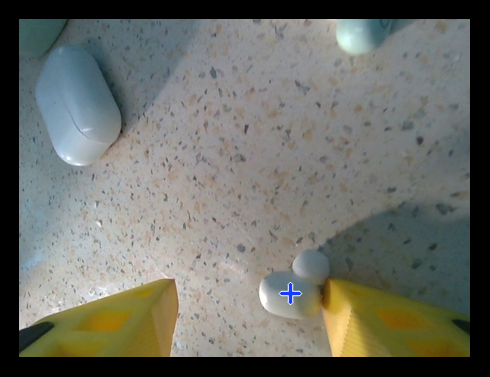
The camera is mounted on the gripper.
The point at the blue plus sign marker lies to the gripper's right.
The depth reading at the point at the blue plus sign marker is 9 cm.
